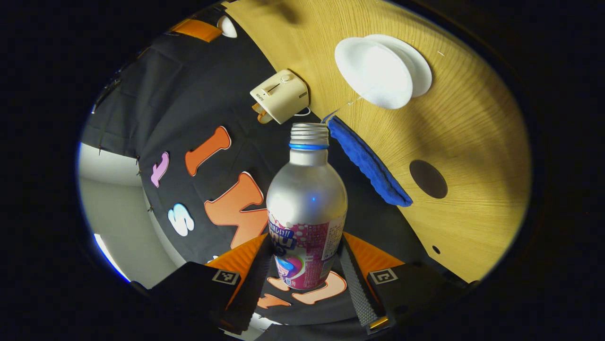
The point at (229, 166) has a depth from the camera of 608 millimeters.
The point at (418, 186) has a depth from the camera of 256 millimeters.
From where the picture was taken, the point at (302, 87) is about 377 millimeters away.
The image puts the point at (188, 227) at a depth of 588 millimeters.
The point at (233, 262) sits 82 millimeters from the camera.
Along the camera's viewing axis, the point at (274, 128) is 615 millimeters out.
